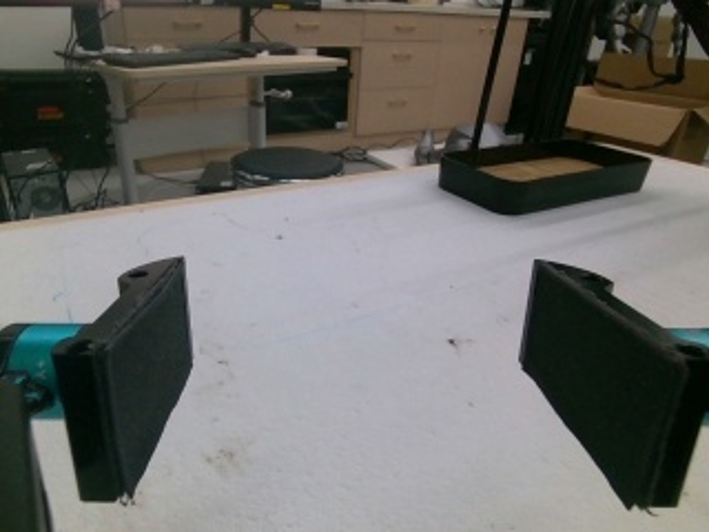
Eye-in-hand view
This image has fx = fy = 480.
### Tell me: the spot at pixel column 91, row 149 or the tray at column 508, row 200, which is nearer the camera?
tray at column 508, row 200

